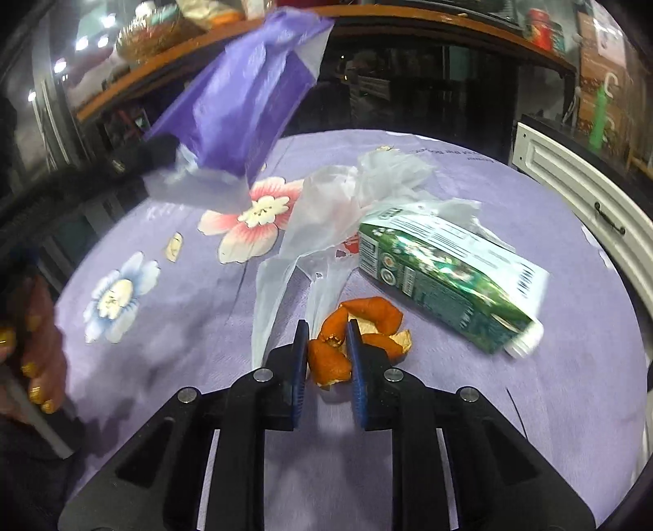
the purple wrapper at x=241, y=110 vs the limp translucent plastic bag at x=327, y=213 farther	The limp translucent plastic bag
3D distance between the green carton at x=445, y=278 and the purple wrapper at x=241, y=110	13 centimeters
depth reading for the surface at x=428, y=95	103 centimeters
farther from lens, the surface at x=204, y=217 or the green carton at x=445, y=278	The surface at x=204, y=217
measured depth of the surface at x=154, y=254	26 centimeters
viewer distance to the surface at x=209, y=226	27 centimeters
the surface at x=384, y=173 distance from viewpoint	20 centimeters
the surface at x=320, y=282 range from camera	19 centimeters
